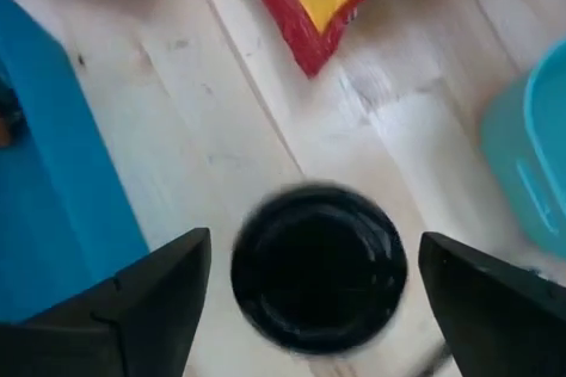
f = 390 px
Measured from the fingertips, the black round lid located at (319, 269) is 1.3 cm away.
